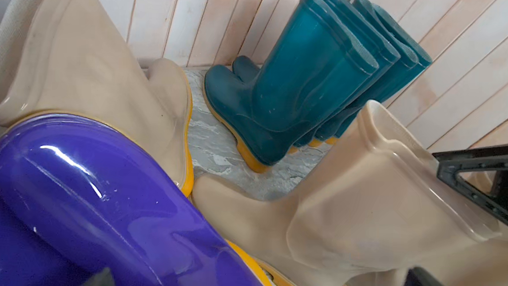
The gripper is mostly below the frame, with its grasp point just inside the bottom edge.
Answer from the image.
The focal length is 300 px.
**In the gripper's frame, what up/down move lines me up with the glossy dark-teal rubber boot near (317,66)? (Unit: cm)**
down 5.5

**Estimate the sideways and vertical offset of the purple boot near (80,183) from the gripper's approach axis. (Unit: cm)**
left 11.6 / down 3.8

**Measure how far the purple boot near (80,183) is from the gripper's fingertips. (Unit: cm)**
15.3

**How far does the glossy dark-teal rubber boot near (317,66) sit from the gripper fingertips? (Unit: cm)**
37.3

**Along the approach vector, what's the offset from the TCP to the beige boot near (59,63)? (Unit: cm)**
14.5

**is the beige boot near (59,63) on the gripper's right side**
no

